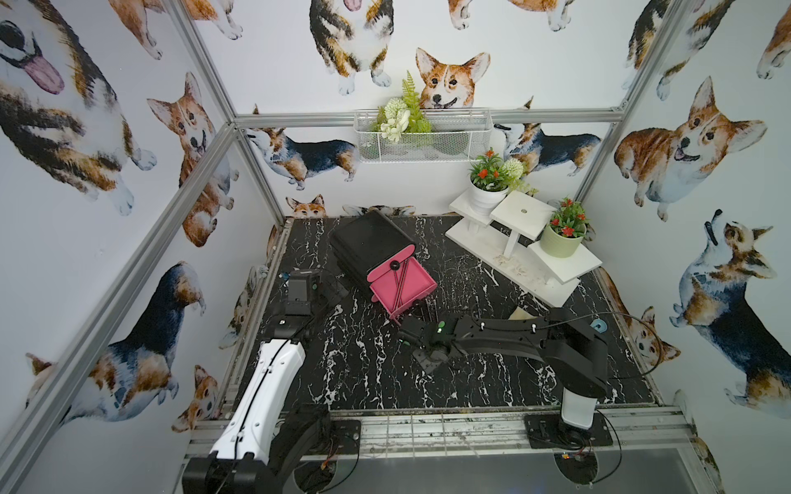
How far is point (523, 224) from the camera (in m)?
0.907
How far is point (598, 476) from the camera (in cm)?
70.7
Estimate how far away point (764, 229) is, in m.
0.596
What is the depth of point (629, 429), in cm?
77.2
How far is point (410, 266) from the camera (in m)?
0.990
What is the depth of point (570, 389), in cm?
49.8
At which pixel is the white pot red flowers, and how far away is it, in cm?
(491, 178), 92.1 cm
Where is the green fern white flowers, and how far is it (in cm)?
(396, 117), 81.0 cm
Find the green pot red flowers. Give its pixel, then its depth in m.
(562, 236), 0.835 m
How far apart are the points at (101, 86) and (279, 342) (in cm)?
55.5
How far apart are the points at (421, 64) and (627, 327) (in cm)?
102.1
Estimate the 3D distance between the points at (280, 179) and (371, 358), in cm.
71.7
